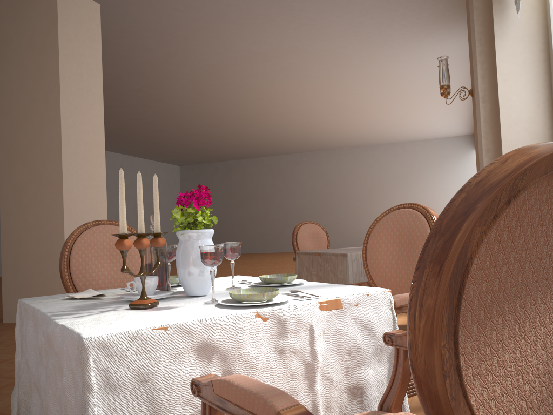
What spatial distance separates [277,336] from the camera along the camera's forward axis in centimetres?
103

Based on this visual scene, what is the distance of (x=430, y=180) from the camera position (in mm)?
17652

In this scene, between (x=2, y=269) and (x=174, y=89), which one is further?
(x=174, y=89)

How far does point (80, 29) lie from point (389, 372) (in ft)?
17.6

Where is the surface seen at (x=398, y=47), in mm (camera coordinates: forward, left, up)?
(8477, -2156, 2938)

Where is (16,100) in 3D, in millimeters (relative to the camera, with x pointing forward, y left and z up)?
(5196, 2822, 1227)

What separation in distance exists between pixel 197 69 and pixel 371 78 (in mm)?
3684

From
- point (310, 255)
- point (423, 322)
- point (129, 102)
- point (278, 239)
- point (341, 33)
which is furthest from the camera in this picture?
point (278, 239)

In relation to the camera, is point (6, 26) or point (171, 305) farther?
point (6, 26)

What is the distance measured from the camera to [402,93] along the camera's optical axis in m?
11.4

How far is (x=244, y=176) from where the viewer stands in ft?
66.6

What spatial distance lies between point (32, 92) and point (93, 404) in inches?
203

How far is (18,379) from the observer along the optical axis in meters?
1.39

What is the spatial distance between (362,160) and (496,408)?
18.4 metres

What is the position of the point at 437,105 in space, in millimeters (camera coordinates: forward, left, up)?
(12774, -4300, 2871)

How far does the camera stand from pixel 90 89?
5419mm

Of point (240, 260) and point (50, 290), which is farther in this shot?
point (240, 260)

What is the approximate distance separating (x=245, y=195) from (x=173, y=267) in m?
7.40

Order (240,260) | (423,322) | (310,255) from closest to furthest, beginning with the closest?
(423,322), (310,255), (240,260)

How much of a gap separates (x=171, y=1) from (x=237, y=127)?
25.7 ft

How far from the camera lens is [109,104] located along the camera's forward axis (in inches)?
439

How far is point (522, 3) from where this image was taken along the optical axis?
11.5ft

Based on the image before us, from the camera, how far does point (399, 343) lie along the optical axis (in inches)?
41.4
